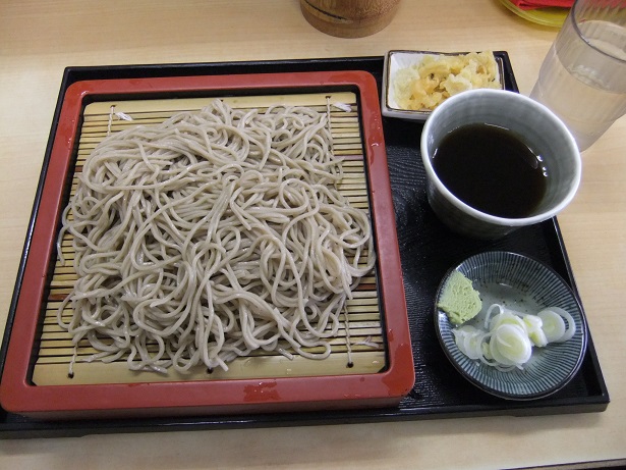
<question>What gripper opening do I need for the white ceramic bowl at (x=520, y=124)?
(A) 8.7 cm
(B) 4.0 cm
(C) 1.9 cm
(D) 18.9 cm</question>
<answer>A</answer>
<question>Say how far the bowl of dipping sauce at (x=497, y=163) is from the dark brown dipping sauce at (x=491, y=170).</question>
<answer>0.7 cm.</answer>
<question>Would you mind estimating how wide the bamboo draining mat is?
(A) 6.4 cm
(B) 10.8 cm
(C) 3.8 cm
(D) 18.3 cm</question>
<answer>D</answer>
